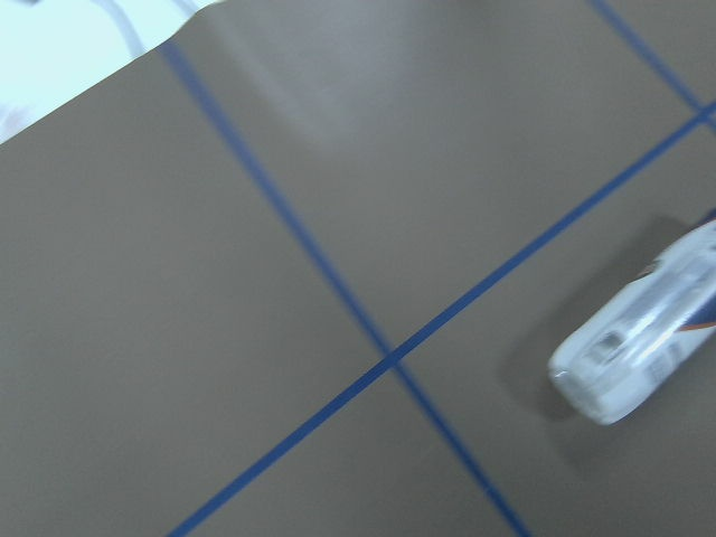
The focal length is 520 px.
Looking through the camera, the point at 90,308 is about 482 mm away.
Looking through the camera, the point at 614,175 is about 517 mm away.
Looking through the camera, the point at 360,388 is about 471 mm away.
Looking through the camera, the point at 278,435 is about 461 mm away.
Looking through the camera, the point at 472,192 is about 511 mm away.
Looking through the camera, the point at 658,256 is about 500 mm away.
